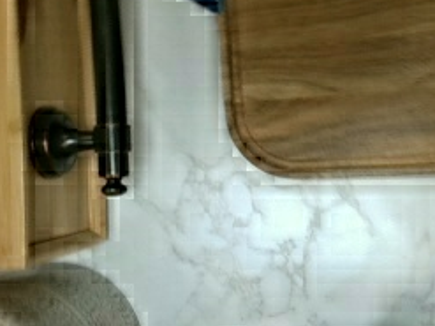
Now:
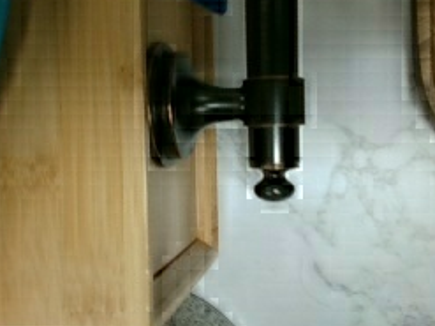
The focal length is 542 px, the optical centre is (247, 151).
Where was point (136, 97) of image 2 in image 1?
[18, 137]
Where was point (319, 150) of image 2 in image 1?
[175, 170]
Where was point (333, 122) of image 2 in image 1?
[183, 152]
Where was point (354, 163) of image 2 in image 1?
[196, 177]
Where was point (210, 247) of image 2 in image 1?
[98, 235]
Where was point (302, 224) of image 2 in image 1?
[164, 220]
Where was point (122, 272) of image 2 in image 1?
[10, 231]
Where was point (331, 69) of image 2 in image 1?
[179, 117]
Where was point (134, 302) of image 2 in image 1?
[16, 247]
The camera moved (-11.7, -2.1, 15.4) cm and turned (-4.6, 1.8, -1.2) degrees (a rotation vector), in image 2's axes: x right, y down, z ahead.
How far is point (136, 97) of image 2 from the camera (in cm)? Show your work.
Match in image 1: (18, 137)
Lens distortion: small
Corrected for the turn = (18, 137) rotated by (4.6, -1.8, 1.2) degrees = (-3, 88)
Shift in x = -3 - 136 = -139 px
Pixels from centre = -3 - 247 = -250 px
Depth = (focal length * move right - pixels from centre * move ahead) / shift = (542 * (-11.7) - (-250) * 15.4) / (-139) = (-6341.4 - (-3850)) / (-139) = -2491.4 / (-139) = 17.9 cm
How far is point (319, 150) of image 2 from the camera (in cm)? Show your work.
Match in image 1: (175, 170)
Lens distortion: small
Corrected for the turn = (175, 170) rotated by (4.6, -1.8, 1.2) degrees = (158, 125)
Shift in x = 158 - 319 = -161 px
Pixels from centre = 158 - 247 = -89 px
Depth = (focal length * move right - pixels from centre * move ahead) / shift = (542 * (-11.7) - (-89) * 15.4) / (-161) = (-6341.4 - (-1370.6)) / (-161) = -4970.8 / (-161) = 30.9 cm
